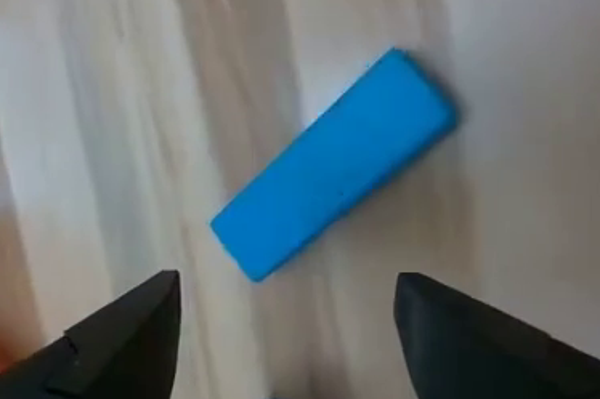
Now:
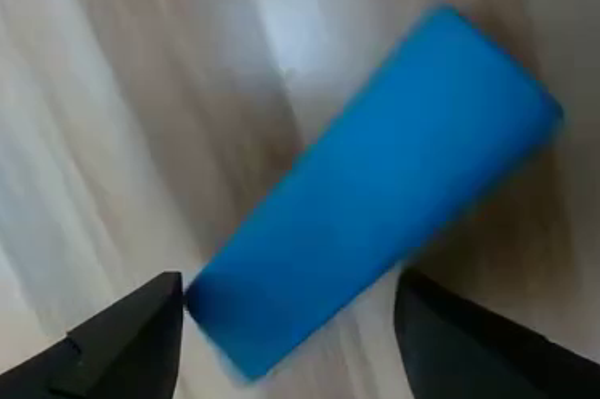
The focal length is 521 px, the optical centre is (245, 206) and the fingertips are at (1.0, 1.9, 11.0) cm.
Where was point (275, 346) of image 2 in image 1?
[266, 257]
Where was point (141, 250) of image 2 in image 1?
[189, 193]
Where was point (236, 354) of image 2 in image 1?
[242, 262]
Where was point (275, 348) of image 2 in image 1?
[266, 259]
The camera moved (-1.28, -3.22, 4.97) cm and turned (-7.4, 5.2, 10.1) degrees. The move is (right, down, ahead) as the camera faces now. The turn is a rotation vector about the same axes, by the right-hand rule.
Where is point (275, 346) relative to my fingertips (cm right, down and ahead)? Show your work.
Match in image 1: (266, 257)
Lens distortion: small
With the camera's turn undone = (266, 257) rotated by (7.4, -5.2, -10.1) degrees = (222, 190)
Disparity in y = 190 - 346 = -156 px
Pixels from centre = 190 - 206 = -16 px
Depth = (focal length * move down - pixels from centre * move ahead) / disparity = (521 * (-3.22) - (-16) * 4.97) / (-156) = (-1677.62 - (-79.52)) / (-156) = -1598.1 / (-156) = 10.2 cm
Right of the camera = (x - centre x) * depth / focal length = (275 - 245) * 10.2 / 521 = 0.6 cm
Down from the camera = (y - centre y) * depth / focal length = (346 - 206) * 10.2 / 521 = 2.7 cm
Offset = (right, down, depth) - fingertips = (0.6, 2.7, 10.2) - (1.0, 1.9, 11.0) = (-0.4, 0.8, -0.8) cm
Between the fingers? yes
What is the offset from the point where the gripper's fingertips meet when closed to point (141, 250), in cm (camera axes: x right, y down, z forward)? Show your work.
Match in image 1: (189, 193)
Lens distortion: small
With the camera's turn undone = (189, 193) rotated by (7.4, -5.2, -10.1) degrees = (132, 139)
Disparity in y = 139 - 250 = -111 px
Pixels from centre = 139 - 206 = -67 px
Depth = (focal length * move down - pixels from centre * move ahead) / disparity = (521 * (-3.22) - (-67) * 4.97) / (-111) = (-1677.62 - (-332.99)) / (-111) = -1344.63 / (-111) = 12.1 cm
Right of the camera = (x - centre x) * depth / focal length = (141 - 245) * 12.1 / 521 = -2.4 cm
Down from the camera = (y - centre y) * depth / focal length = (250 - 206) * 12.1 / 521 = 1.0 cm
Offset = (right, down, depth) - fingertips = (-2.4, 1.0, 12.1) - (1.0, 1.9, 11.0) = (-3.4, -0.9, 1.1) cm
Between the fingers? maybe
